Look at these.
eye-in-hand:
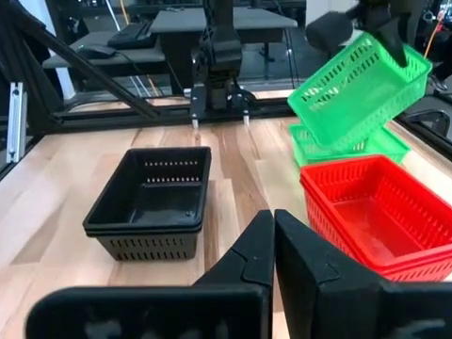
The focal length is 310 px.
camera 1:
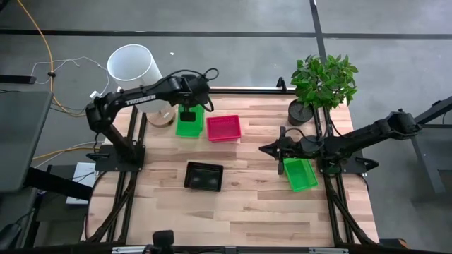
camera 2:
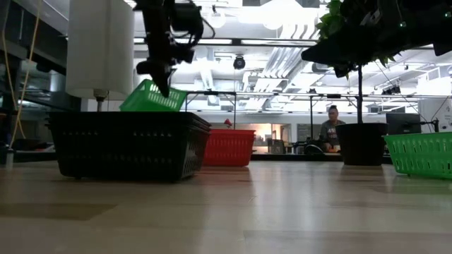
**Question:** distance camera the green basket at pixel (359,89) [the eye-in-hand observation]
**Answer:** 0.409 m

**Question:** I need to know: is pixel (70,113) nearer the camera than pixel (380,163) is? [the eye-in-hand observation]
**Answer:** no

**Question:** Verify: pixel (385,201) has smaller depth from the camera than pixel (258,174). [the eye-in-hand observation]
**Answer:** yes

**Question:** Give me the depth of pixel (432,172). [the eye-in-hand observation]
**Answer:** 0.444 m

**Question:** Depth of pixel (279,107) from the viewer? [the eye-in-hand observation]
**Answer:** 0.667 m

